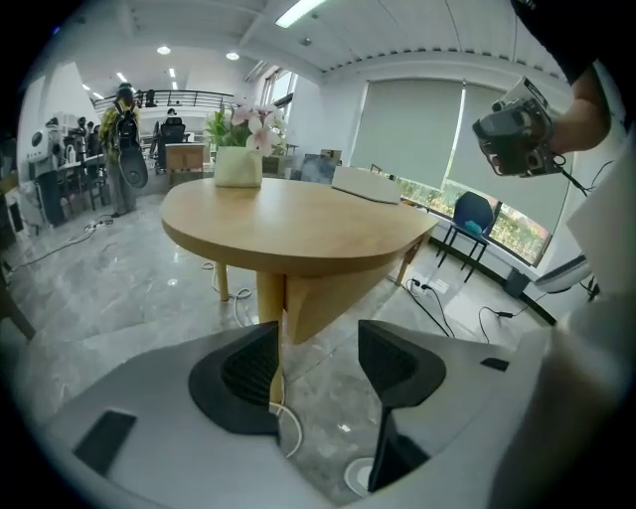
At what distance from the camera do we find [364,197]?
47.1 cm

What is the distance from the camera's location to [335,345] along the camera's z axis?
481mm

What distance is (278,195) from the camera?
25.9 cm

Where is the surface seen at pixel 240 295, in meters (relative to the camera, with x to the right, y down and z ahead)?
(-0.335, 0.191, 0.593)

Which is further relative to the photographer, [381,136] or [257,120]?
[381,136]

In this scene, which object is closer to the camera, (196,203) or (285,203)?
(196,203)

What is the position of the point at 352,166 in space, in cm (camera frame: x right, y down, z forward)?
(65.9, -168.2, 271.9)

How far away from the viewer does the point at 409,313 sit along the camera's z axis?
26.31 inches

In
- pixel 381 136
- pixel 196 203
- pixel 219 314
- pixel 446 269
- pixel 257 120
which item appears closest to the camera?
pixel 196 203

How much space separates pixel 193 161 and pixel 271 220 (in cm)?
277.7

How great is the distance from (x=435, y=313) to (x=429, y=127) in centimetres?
260.5

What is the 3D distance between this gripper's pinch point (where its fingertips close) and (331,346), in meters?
0.46

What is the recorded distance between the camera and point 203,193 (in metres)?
0.20

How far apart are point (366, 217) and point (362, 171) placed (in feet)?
1.00

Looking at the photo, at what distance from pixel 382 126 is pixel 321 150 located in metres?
1.40

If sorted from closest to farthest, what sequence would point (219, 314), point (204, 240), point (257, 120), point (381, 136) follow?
point (204, 240) < point (257, 120) < point (219, 314) < point (381, 136)

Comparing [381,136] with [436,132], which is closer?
[436,132]

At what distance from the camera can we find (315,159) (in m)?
2.45

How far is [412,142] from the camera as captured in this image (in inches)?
72.53

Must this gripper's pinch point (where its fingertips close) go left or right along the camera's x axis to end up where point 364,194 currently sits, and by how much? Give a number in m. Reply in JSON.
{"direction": "right", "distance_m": 0.140}

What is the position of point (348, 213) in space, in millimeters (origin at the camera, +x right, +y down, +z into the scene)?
(47, -61, 234)

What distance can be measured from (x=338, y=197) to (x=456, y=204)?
1.74 metres

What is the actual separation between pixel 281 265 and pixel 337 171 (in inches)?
21.21

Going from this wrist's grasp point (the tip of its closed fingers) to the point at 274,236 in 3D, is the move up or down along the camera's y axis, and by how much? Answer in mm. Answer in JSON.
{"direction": "up", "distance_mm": 65}

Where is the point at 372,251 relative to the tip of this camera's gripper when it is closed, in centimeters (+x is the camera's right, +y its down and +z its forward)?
(3.7, -5.4, 1.2)

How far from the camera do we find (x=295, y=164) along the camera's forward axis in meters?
3.66

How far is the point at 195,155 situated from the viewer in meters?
1.68
